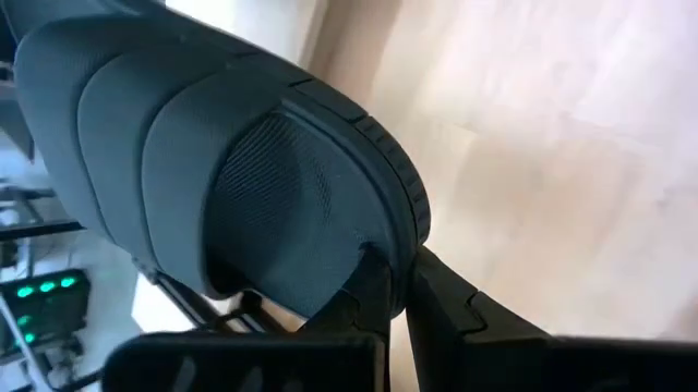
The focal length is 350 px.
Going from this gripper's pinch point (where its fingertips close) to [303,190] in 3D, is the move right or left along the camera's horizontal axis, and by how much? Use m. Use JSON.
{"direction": "left", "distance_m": 0.025}

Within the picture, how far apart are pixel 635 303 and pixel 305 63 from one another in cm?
25.9

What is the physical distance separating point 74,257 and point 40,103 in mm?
3438

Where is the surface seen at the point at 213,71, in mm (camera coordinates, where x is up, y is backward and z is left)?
(39, -106, 42)

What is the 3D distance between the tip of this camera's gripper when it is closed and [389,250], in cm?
1.6

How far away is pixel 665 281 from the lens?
0.186 m

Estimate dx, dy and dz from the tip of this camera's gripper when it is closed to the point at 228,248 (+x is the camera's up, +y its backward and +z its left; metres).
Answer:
(0.001, -0.019, 0.055)

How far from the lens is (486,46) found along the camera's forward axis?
0.752 feet

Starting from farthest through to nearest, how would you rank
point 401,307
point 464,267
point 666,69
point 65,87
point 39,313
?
point 39,313 → point 464,267 → point 666,69 → point 65,87 → point 401,307

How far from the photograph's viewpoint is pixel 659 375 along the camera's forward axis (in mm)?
36

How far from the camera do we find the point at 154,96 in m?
0.099

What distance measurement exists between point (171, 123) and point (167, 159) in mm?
10

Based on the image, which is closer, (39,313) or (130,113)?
(130,113)

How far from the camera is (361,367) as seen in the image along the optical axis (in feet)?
0.117

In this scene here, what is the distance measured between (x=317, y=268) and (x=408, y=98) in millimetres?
184

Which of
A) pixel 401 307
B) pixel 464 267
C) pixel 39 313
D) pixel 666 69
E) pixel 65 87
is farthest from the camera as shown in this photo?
pixel 39 313

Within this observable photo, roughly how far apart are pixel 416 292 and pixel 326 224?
40 mm

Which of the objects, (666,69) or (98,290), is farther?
(98,290)

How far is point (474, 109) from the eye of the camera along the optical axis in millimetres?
236

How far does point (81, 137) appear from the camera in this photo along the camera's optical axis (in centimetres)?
10.8

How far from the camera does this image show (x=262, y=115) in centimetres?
9.7

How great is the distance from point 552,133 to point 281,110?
0.595 ft

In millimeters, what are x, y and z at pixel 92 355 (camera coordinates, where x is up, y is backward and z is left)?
(-1203, -2699, 2006)

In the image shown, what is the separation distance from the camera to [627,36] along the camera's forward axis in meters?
0.190

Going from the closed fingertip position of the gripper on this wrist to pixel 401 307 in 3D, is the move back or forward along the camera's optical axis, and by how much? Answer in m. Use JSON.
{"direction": "back", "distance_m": 0.025}

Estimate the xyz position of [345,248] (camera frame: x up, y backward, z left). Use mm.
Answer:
(-14, -105, 2)
